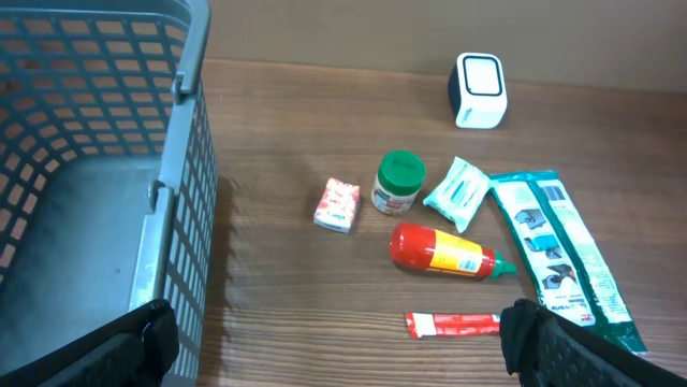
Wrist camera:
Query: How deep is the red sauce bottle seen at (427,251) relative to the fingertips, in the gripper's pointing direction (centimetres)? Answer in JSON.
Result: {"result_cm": 30.8}
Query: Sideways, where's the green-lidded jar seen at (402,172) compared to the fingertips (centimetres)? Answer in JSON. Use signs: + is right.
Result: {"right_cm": 8.1}
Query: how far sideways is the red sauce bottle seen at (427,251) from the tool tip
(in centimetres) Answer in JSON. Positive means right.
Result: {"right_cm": 11.0}
